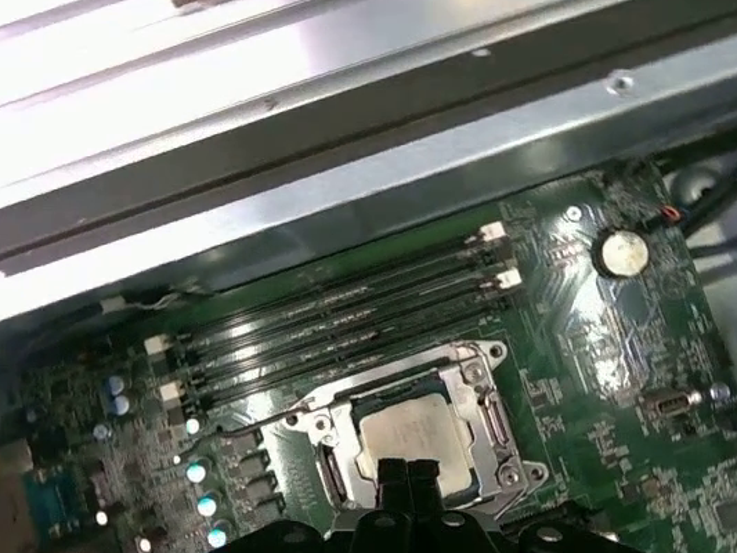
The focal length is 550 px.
**Question:** Pixel (497, 328): more than 390 millimetres from the lens or not?
**Answer:** No.

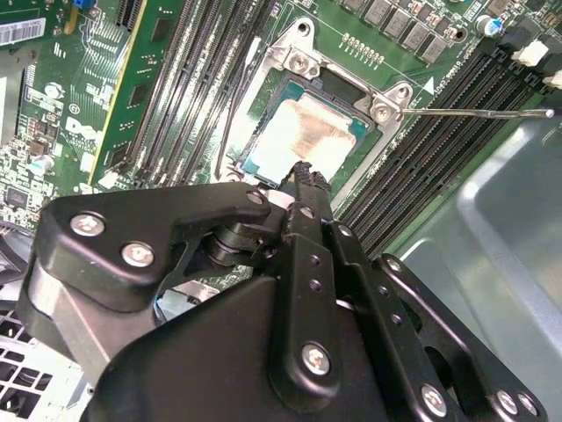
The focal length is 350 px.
**Question:** Pixel (287, 24): more than 300 millimetres from the lens or not?
**Answer:** No.

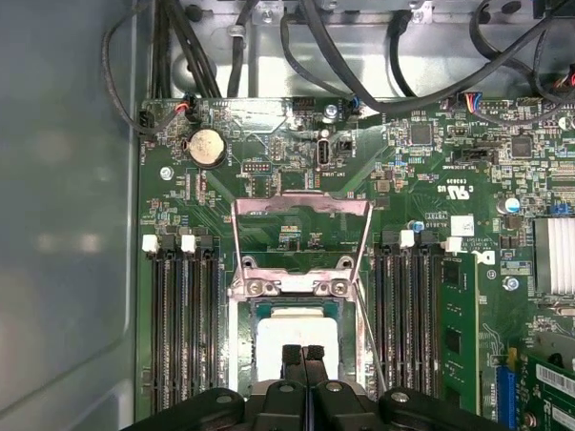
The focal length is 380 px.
**Question:** Pixel (258, 254): more than 91 millimetres from the lens or not?
**Answer:** Yes.

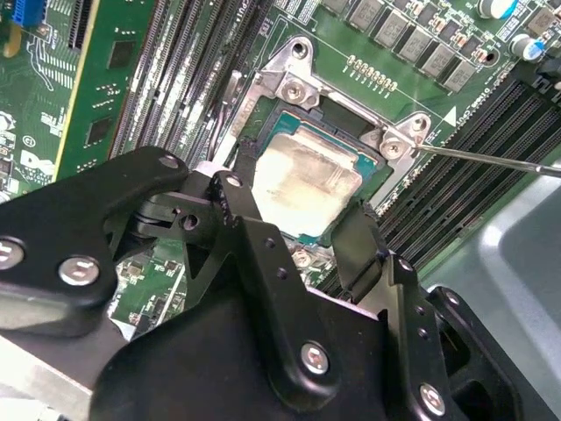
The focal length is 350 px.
**Question:** Pixel (301, 65): more than 68 millimetres from the lens or not?
**Answer:** Yes.

